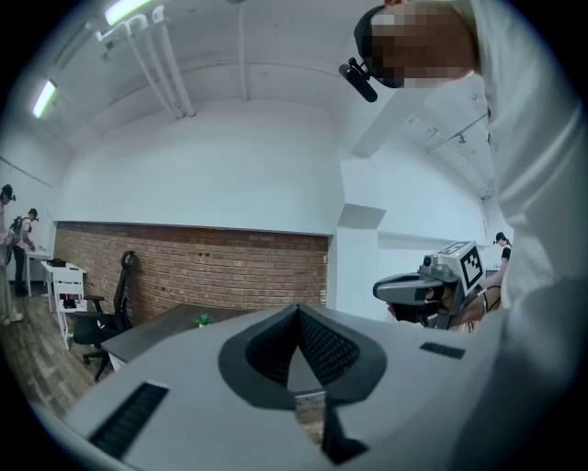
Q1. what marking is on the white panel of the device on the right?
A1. It has a black and white square fiducial-style marker printed on it.

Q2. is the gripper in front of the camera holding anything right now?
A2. nothing visible in its jaws

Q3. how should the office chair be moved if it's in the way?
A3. roll it slowly on its base

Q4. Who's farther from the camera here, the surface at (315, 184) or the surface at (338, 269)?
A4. That would be the surface at (315, 184).

